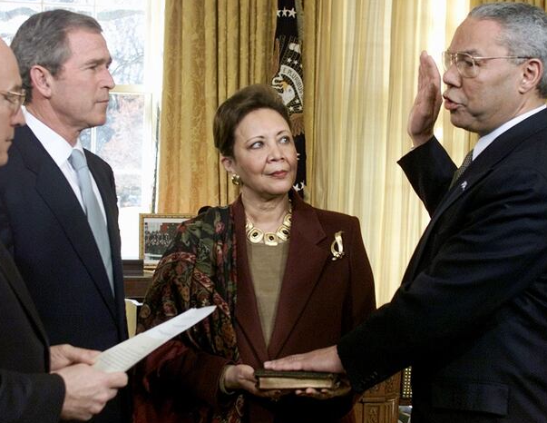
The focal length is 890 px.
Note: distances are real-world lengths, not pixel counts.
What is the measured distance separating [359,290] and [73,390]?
1083mm

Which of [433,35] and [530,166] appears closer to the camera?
[530,166]

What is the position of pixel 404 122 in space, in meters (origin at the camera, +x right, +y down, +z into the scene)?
(0.93, -0.63, 6.41)

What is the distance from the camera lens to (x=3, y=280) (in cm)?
158

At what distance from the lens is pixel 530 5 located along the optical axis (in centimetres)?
227

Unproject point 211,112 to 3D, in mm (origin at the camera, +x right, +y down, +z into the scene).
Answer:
(-441, -709, 6348)

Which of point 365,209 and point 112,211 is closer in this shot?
point 112,211

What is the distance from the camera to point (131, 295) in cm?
526

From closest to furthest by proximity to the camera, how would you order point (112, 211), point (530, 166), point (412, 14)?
point (530, 166), point (112, 211), point (412, 14)

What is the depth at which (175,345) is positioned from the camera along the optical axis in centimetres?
248

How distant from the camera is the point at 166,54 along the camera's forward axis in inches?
252

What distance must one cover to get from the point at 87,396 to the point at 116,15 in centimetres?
543

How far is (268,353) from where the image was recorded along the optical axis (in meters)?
2.42

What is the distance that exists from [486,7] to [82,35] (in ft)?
3.38

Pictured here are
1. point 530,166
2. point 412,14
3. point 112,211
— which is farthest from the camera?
point 412,14

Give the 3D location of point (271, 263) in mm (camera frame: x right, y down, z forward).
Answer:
(-5, 148, 2522)

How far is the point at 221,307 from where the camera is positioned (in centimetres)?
240

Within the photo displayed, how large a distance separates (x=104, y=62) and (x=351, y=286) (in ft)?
3.01

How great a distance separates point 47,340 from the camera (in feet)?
5.68

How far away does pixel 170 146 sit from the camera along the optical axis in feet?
21.2

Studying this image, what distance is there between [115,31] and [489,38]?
192 inches

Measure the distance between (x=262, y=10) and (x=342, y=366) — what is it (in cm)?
459

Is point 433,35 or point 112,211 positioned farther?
point 433,35
